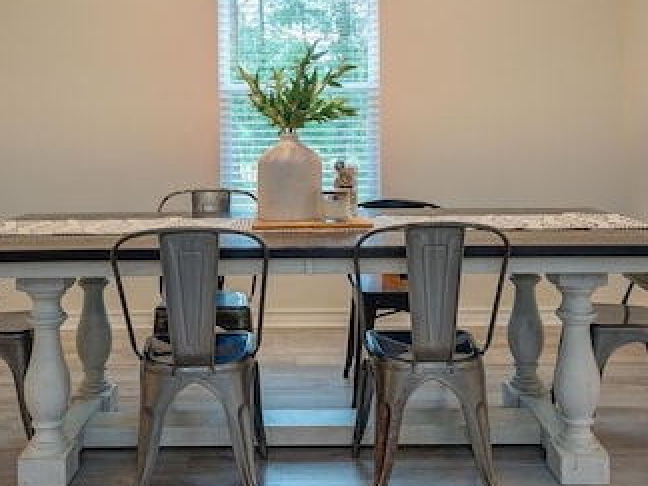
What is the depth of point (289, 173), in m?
3.180
